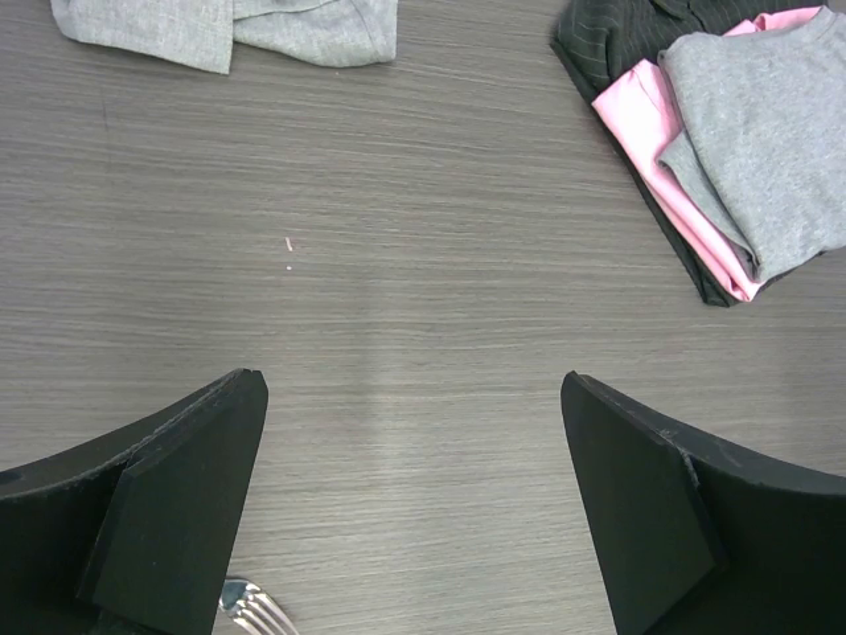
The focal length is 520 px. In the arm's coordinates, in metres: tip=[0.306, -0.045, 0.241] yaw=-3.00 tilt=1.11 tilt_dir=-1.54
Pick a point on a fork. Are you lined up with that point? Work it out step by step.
Fork: at (245, 602)
Spot straight below the gripper: (343, 416)
Offset right in the image ~ -0.059 m
Offset up in the image ~ -0.118 m
Image right, in the arm's axes = (cos(yaw), sin(yaw)) = (cos(-3.00), sin(-3.00)) = (-0.990, -0.141)
Image up, in the arm's axes = (-sin(yaw), cos(yaw)) = (0.141, -0.990)
Move = offset right * image right + offset up * image up = -0.059 * (-0.990, -0.141) + (-0.118) * (0.141, -0.990) = (0.042, 0.125) m
Target = tip + move = (0.306, -0.045) + (0.042, 0.125) = (0.348, 0.080) m
Distance to move = sqrt(0.042**2 + 0.125**2) = 0.132 m
Lined up (within 0.02 m)? 0.132 >= 0.02, so no
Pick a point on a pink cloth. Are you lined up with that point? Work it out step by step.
Pink cloth: at (636, 109)
Spot straight below the gripper: (343, 416)
Offset right in the image ~ 0.233 m
Offset up in the image ~ 0.254 m
Image right, in the arm's axes = (cos(yaw), sin(yaw)) = (cos(-3.00), sin(-3.00)) = (-0.990, -0.141)
Image up, in the arm's axes = (-sin(yaw), cos(yaw)) = (0.141, -0.990)
Move = offset right * image right + offset up * image up = 0.233 * (-0.990, -0.141) + 0.254 * (0.141, -0.990) = (-0.195, -0.284) m
Target = tip + move = (0.306, -0.045) + (-0.195, -0.284) = (0.111, -0.329) m
Distance to move = sqrt((-0.195)**2 + (-0.284)**2) = 0.345 m
Lined up (within 0.02 m)? 0.345 >= 0.02, so no
